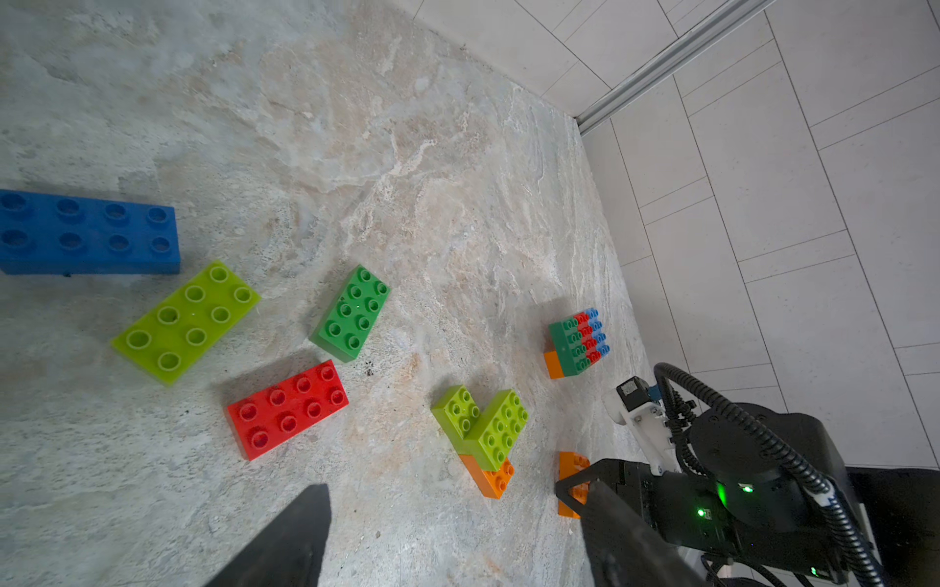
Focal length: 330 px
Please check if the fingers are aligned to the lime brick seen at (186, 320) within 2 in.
nope
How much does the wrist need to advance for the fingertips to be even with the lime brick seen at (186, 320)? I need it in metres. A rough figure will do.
0.09
